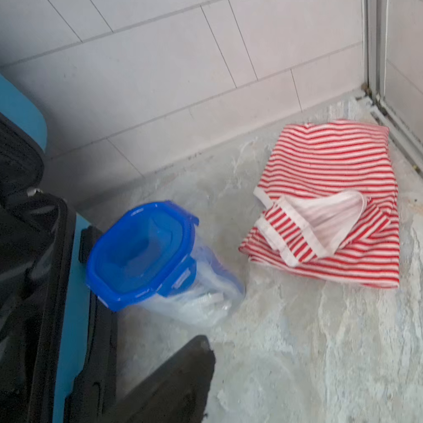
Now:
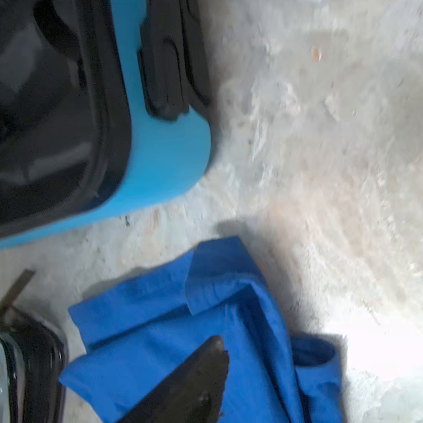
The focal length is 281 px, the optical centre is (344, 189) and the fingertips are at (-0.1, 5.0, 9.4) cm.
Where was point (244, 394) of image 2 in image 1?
out of view
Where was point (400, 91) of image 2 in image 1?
[270, 379]
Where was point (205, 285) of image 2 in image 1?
out of view
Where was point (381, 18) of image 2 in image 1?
[255, 331]
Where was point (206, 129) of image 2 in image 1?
out of view
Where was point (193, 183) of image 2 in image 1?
out of view
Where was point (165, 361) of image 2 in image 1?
out of view
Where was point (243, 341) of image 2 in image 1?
out of view
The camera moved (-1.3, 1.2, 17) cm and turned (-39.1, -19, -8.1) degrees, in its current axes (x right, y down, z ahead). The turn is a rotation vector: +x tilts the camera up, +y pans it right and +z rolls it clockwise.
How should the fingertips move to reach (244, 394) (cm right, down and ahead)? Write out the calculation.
Match in image 1: out of view, so can't triangulate
Depth by eye ≈ 23.5 cm
Right of the camera ≈ -8.4 cm
Down from the camera ≈ 16.0 cm
Offset = (right, down, depth) − fingertips = (-8.4, 16.0, 23.5) − (-0.1, 5.0, 9.4) = (-8.3, 11.0, 14.1) cm
Between the fingers? no
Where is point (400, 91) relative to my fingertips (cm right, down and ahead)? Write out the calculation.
Match in image 1: (270, 379)
Lens distortion: small, but non-square pixels can throw off triangulation
Depth by eye ≈ 20.0 cm
Right of the camera ≈ 4.0 cm
Down from the camera ≈ -6.5 cm
Offset = (right, down, depth) − fingertips = (4.0, -6.5, 20.0) − (-0.1, 5.0, 9.4) = (4.1, -11.5, 10.6) cm
Between the fingers? no
